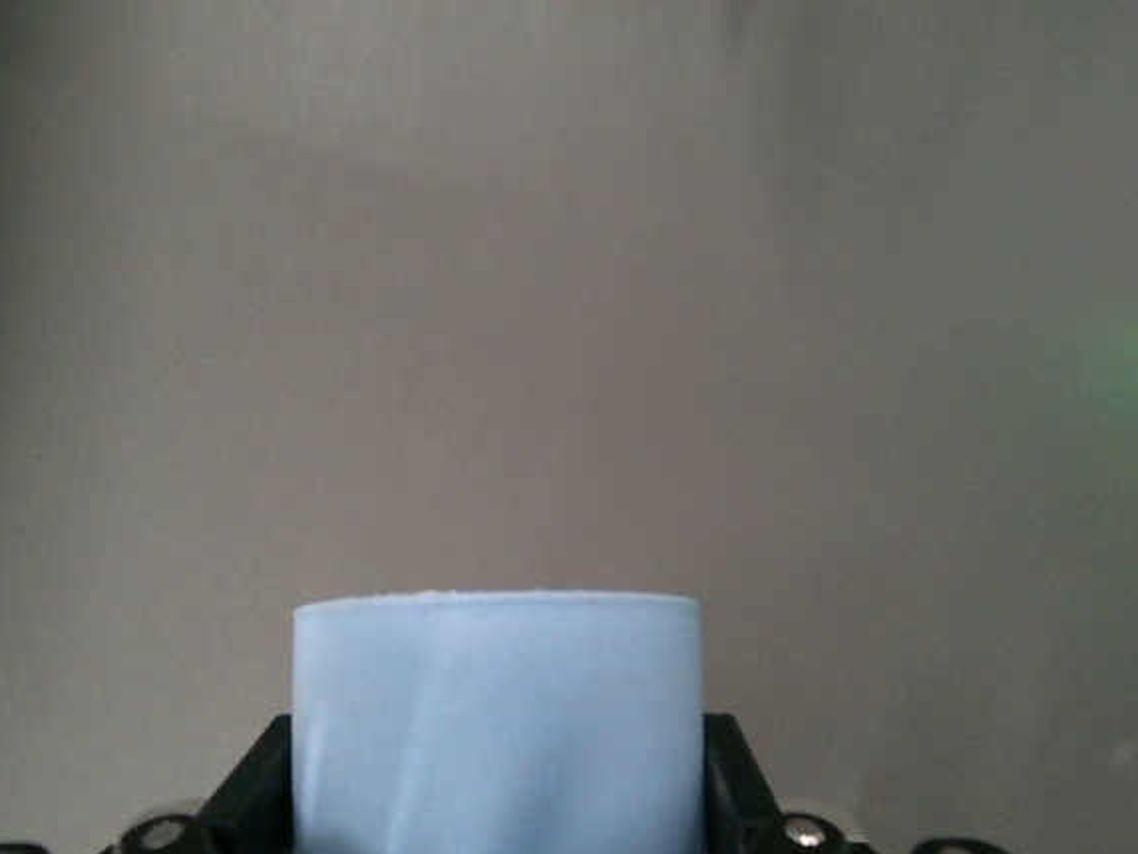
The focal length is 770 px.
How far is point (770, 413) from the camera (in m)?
0.502
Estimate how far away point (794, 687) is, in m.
0.541
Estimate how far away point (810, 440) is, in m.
0.506
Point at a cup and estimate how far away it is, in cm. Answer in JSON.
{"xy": [498, 747], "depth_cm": 10.8}
